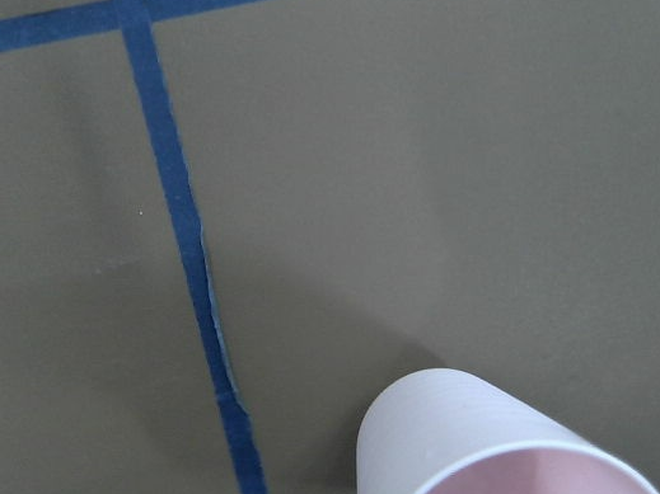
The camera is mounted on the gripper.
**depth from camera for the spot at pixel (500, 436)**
The spot at pixel (500, 436) sits about 173 mm away.

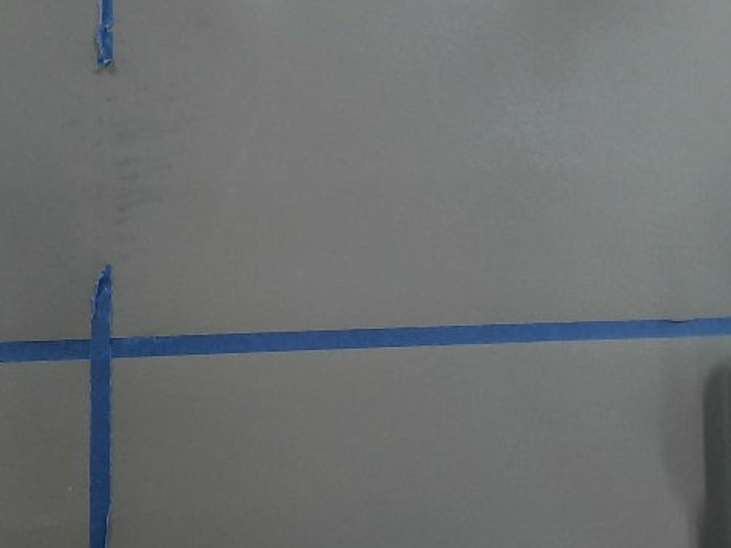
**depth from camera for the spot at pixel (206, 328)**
The spot at pixel (206, 328) sits about 353 mm away.

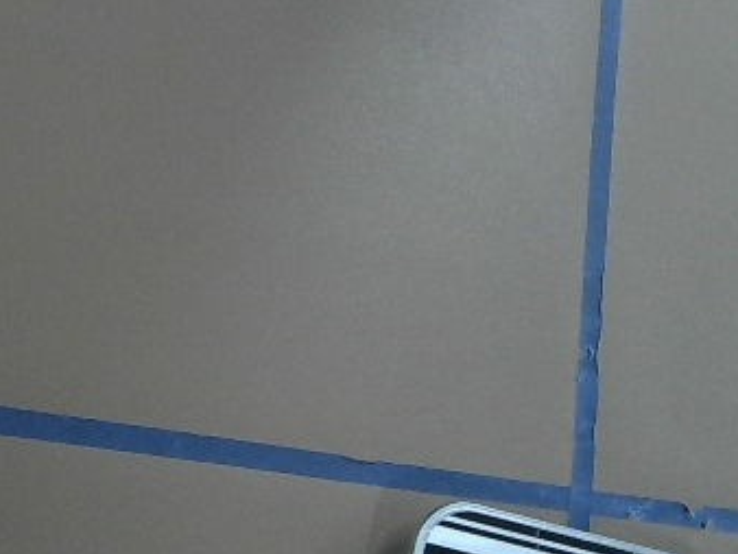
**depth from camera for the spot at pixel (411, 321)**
The spot at pixel (411, 321) sits about 409 mm away.

